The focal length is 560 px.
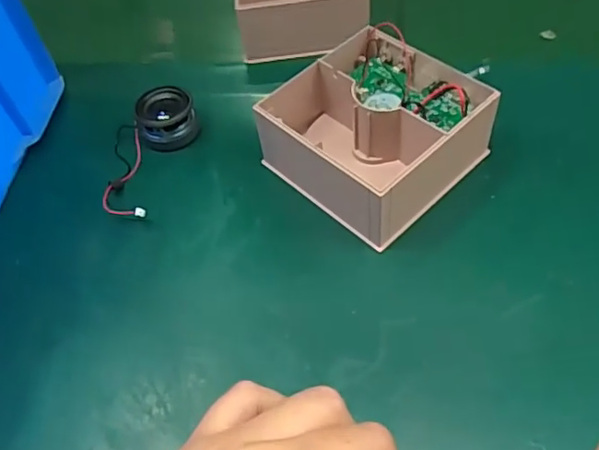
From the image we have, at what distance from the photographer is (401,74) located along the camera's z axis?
0.351m

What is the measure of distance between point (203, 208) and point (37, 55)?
6.62 inches

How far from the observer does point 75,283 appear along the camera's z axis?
0.320m

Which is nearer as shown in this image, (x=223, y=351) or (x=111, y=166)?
(x=223, y=351)

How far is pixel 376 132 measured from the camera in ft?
1.057

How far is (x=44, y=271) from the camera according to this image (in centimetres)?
32.5

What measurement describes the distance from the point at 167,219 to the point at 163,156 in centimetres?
5.3

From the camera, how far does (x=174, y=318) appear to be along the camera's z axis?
0.993 feet

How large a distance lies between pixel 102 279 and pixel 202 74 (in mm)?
187

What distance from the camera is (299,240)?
327 millimetres

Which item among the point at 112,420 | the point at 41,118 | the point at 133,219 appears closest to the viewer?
the point at 112,420

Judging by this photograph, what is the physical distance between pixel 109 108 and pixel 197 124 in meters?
0.070

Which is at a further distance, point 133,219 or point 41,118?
point 41,118

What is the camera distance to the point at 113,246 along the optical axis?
33.2 cm

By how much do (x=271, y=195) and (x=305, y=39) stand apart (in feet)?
0.500

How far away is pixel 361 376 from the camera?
0.914 ft

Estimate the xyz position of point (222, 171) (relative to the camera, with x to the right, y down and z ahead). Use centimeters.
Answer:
(-4.9, -3.4, 36.0)

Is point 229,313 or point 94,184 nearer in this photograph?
point 229,313

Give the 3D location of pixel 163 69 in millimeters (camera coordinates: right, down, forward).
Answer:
(-106, -121, 436)

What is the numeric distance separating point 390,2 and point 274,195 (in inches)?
24.69

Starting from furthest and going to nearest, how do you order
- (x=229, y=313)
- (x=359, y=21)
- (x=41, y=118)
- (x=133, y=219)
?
(x=359, y=21)
(x=41, y=118)
(x=133, y=219)
(x=229, y=313)

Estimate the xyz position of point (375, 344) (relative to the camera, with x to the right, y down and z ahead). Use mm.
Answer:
(39, 61, 288)

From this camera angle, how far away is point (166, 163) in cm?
36.9
